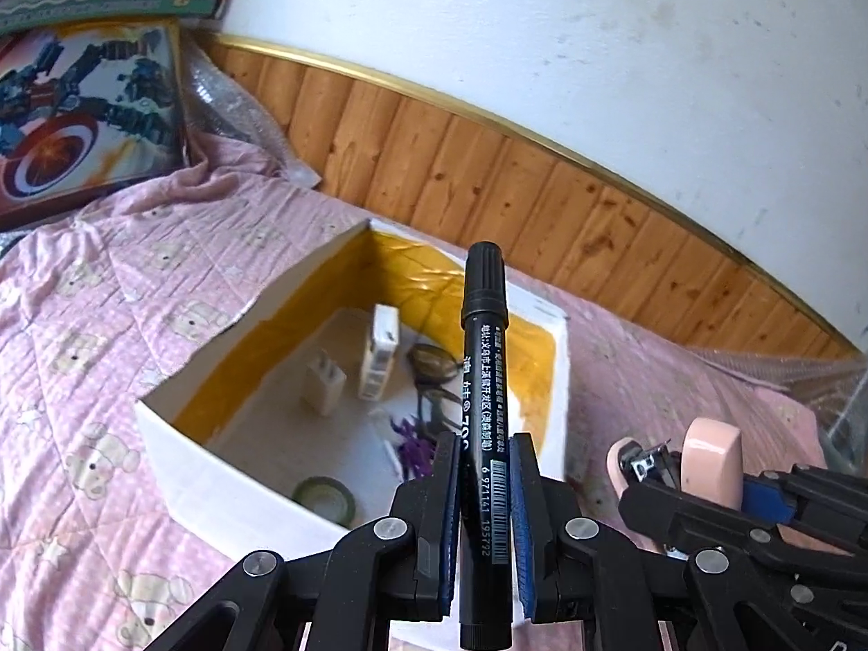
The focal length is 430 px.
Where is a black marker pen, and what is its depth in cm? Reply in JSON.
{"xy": [482, 361], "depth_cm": 13.1}
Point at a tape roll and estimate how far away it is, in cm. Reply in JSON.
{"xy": [325, 494], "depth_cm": 28.7}
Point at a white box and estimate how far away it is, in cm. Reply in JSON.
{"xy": [208, 465], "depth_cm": 16.0}
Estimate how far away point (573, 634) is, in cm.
27.3
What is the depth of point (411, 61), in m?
0.578
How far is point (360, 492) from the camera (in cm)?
31.0
